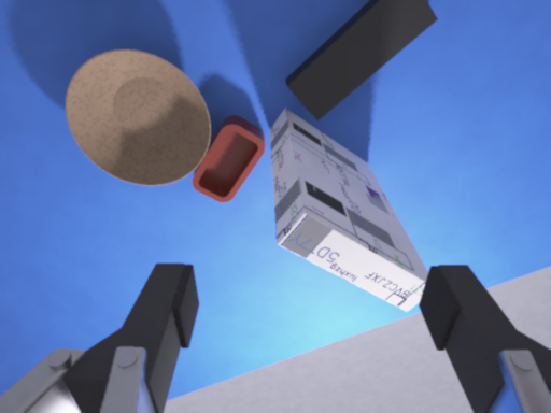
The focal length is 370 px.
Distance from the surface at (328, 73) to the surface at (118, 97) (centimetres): 24.1
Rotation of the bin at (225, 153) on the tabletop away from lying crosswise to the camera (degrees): 57
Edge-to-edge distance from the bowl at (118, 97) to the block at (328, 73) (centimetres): 9.0
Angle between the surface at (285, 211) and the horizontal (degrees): 90
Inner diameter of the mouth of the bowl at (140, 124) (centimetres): 15.2
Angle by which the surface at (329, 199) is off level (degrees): 90
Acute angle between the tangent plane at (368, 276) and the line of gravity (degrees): 90
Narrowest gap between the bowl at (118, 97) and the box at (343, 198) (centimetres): 6.8
